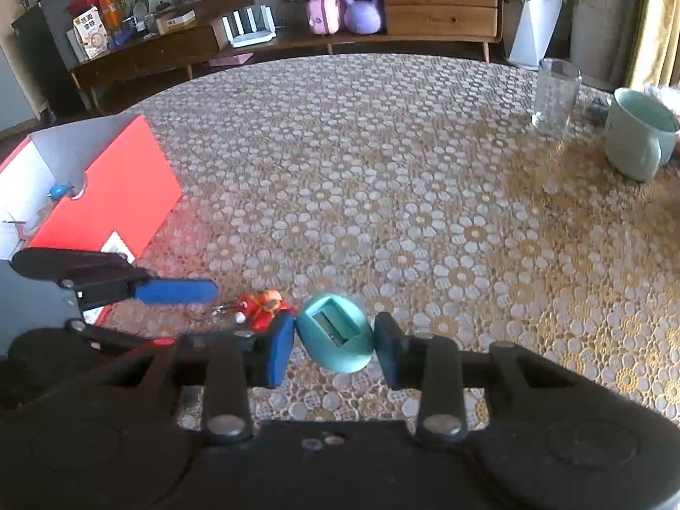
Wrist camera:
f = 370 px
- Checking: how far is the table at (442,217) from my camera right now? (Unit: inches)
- Around 12.0 inches
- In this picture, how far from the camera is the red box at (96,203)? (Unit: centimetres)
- Around 26.6 centimetres
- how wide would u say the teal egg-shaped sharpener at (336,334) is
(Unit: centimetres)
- Around 2.7 centimetres
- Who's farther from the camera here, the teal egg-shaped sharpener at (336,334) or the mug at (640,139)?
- The mug
